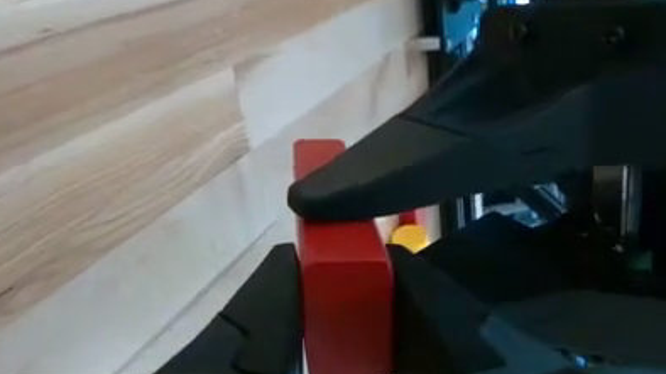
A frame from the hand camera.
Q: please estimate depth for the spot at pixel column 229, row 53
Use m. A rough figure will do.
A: approx. 0.25 meters
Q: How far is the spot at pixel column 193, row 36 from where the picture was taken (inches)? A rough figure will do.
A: approx. 9 inches
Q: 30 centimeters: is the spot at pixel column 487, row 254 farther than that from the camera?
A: no
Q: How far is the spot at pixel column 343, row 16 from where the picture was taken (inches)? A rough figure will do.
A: approx. 14 inches
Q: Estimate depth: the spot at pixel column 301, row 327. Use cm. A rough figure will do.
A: approx. 8 centimeters
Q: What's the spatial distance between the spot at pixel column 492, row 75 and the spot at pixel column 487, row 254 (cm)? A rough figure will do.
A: approx. 4 centimeters
